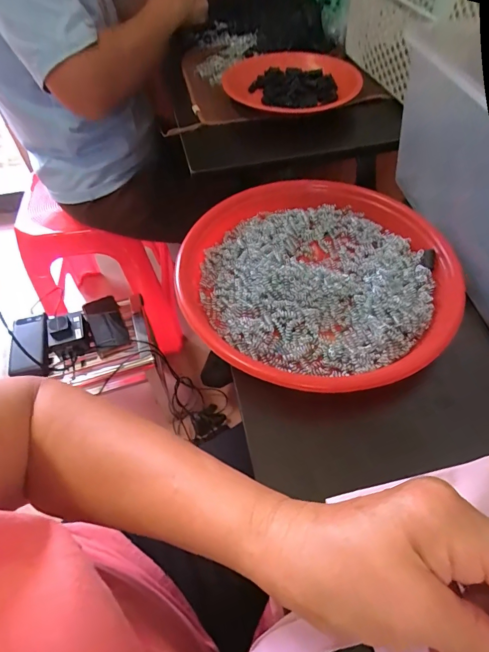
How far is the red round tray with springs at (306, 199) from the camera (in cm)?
34.4
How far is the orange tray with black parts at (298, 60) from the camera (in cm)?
57.1
